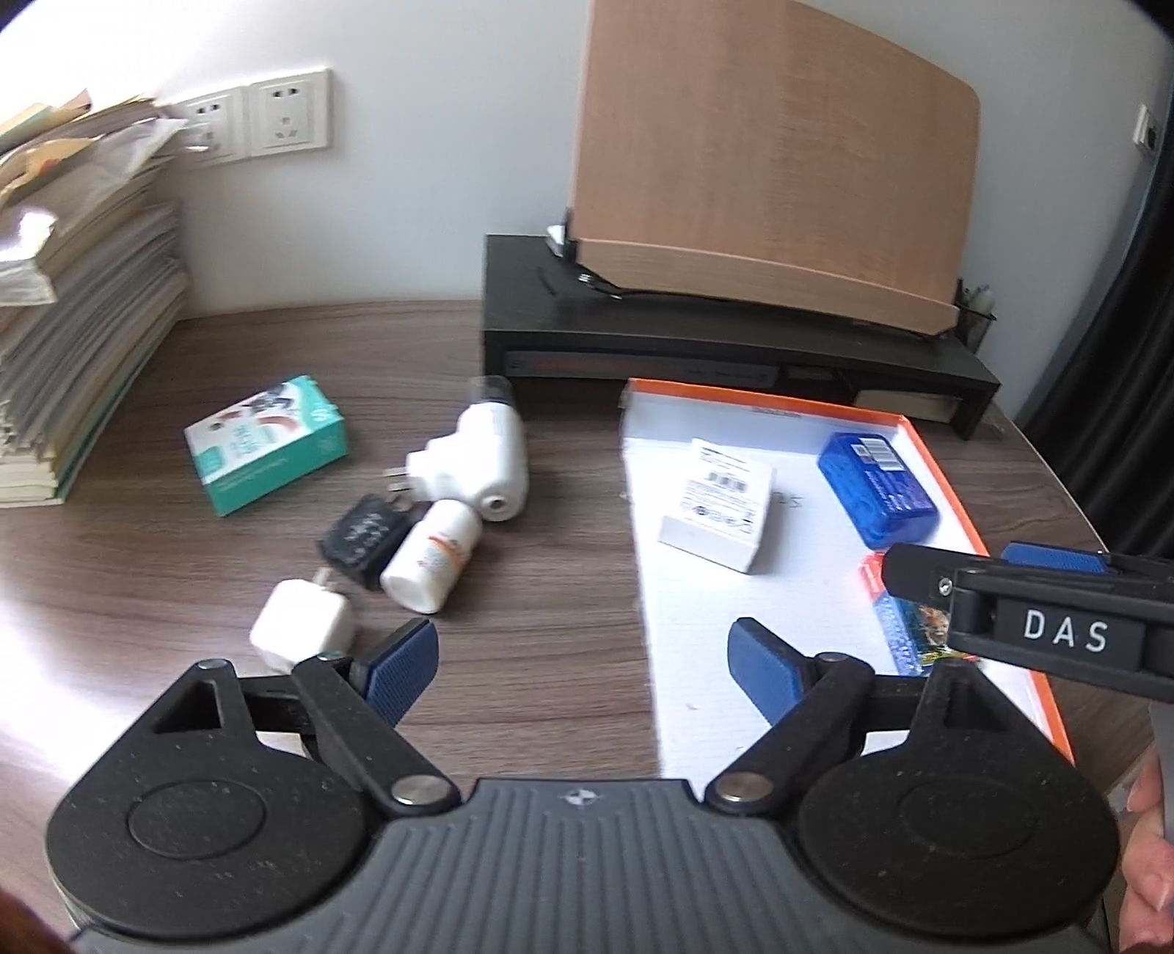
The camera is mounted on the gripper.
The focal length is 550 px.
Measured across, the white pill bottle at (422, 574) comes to 33 mm.
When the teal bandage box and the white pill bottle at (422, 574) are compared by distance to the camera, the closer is the white pill bottle.
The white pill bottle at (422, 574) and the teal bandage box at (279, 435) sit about 150 mm from each other.
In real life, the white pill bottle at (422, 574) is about 64 mm long.
